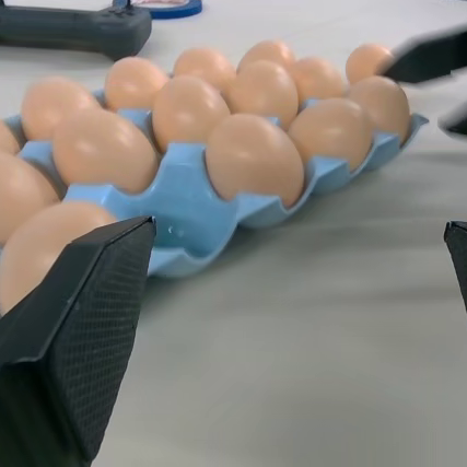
**check: width of the tan-orange egg near 253,158 < 0.8 inches?**
No

